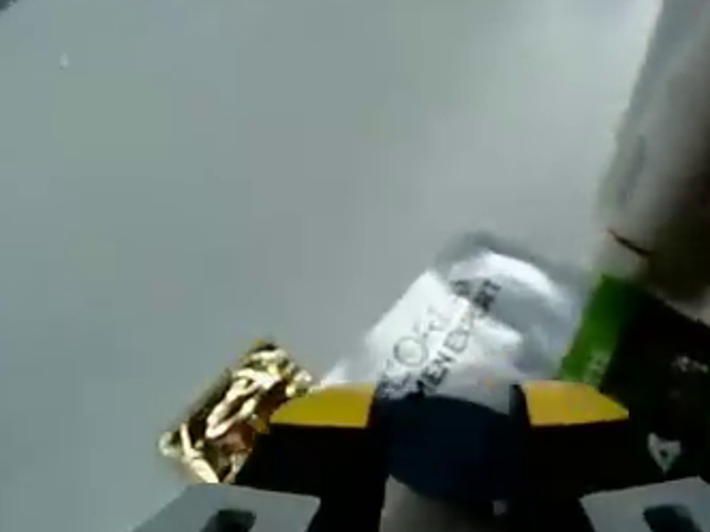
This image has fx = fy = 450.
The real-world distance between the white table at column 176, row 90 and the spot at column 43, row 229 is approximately 0.14 m.
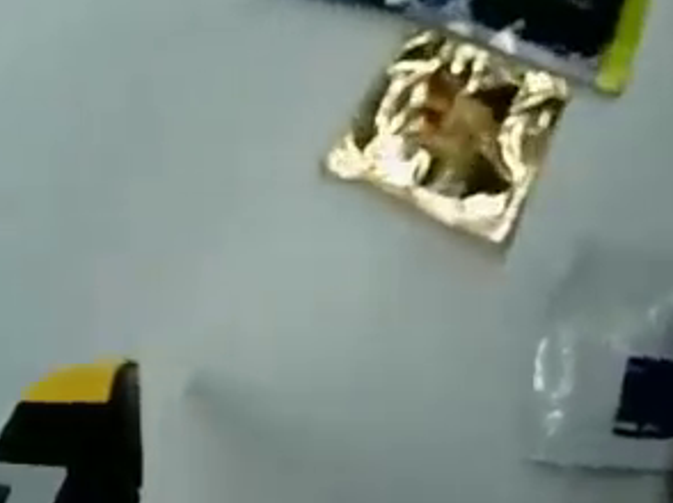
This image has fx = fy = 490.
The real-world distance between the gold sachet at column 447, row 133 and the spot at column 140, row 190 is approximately 0.11 m.
